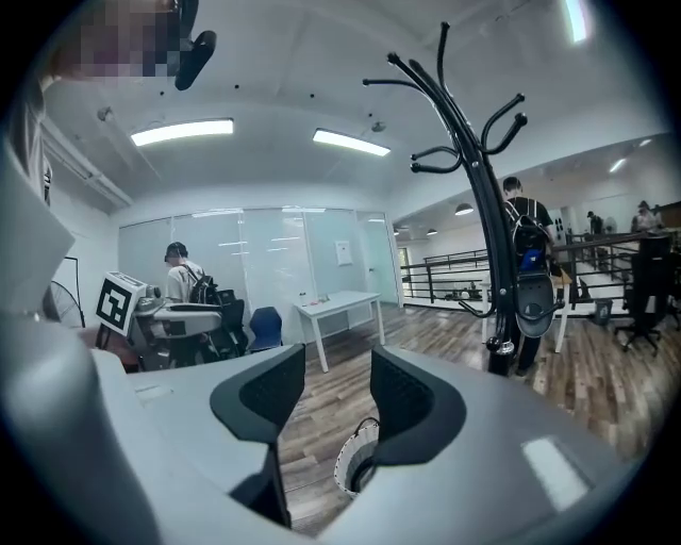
Q: Give me the range from the camera to the surface at x=212, y=244.
A: 2.0 metres
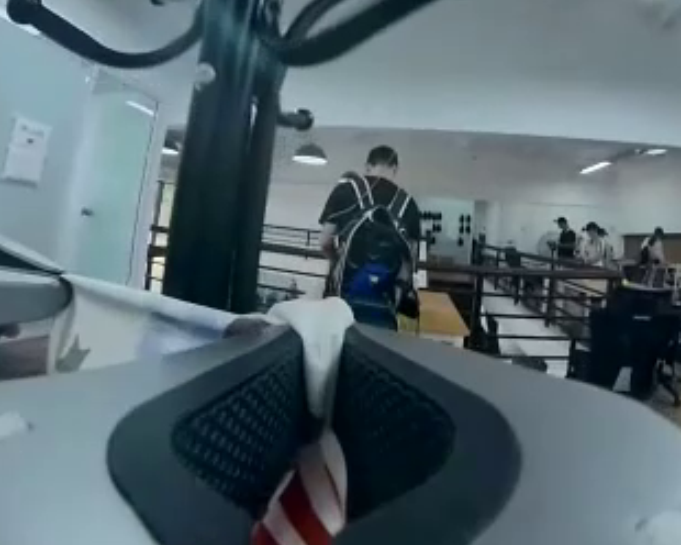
Q: Give me the range from the camera to the surface at x=29, y=143.
A: 1.7 metres
